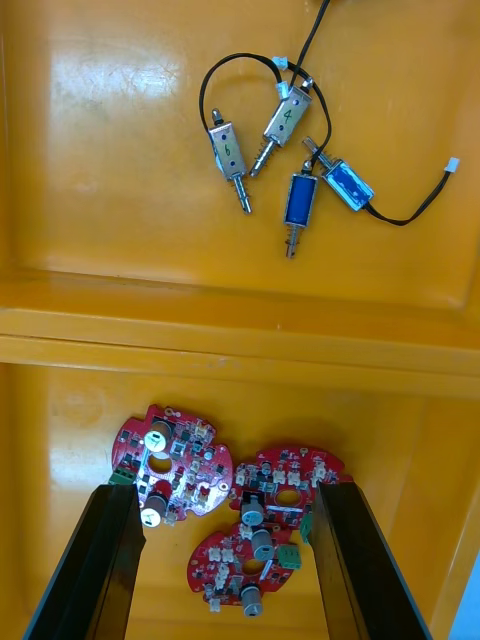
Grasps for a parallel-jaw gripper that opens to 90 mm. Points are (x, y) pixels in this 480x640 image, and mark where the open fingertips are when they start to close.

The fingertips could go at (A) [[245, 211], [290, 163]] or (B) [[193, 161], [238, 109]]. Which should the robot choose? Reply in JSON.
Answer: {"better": "B", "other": "slips"}

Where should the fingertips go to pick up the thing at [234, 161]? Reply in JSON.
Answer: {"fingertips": [[205, 182], [262, 161]]}

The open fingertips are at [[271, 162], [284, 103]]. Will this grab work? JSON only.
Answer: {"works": false, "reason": "too_narrow"}

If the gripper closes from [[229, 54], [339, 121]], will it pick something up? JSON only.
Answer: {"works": true}

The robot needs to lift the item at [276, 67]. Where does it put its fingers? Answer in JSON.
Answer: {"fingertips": [[244, 100], [332, 122]]}

